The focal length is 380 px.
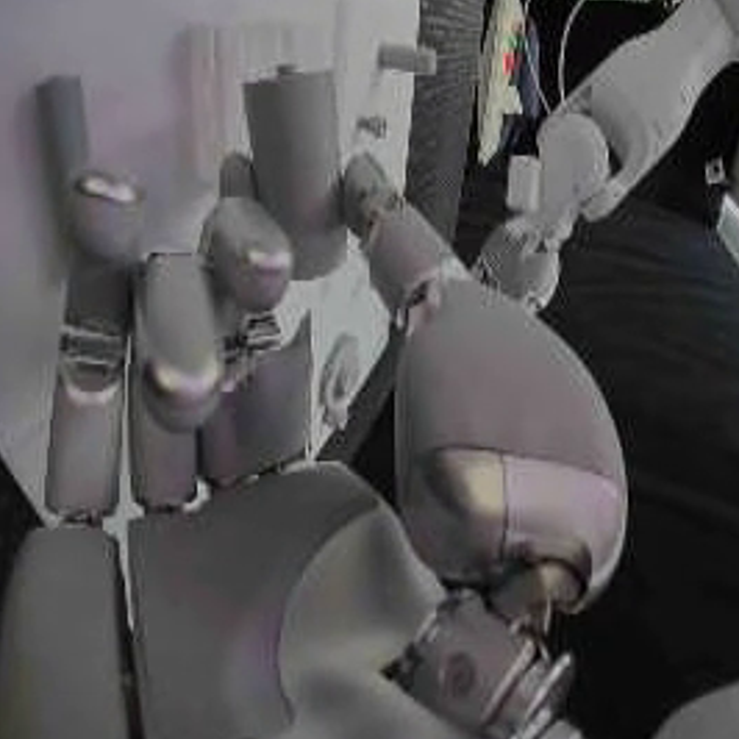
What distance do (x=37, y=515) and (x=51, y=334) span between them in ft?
0.238

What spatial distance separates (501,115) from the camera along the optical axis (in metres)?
1.338

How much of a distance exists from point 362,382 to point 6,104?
0.410m

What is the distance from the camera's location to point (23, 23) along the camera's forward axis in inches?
2.13

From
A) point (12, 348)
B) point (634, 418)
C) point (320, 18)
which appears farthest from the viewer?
point (634, 418)

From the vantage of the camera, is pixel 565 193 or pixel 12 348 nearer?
pixel 12 348

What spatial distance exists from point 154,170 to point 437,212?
1.587 feet

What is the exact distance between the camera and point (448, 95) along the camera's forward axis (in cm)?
44.0

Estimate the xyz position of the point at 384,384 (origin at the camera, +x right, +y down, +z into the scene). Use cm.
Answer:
(2.4, 1.9, 57.5)

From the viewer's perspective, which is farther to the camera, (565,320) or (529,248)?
(565,320)

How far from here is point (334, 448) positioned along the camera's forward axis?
453 millimetres

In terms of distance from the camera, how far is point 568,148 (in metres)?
0.342

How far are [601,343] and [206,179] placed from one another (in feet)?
5.065

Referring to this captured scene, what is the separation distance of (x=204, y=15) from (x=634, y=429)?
1.373m

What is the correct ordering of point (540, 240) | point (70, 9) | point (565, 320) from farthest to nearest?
point (565, 320) → point (540, 240) → point (70, 9)

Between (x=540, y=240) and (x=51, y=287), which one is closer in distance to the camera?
(x=51, y=287)

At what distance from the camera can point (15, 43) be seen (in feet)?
0.179

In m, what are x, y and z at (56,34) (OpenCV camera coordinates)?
(-0.093, -0.075, 0.064)

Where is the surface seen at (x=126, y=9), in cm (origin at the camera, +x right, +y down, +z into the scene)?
(-8.0, -9.2, 8.0)

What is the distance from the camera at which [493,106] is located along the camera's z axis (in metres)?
1.197

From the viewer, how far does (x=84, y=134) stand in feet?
0.282

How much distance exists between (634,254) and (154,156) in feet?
7.419

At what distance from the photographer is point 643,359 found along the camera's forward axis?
1.274m
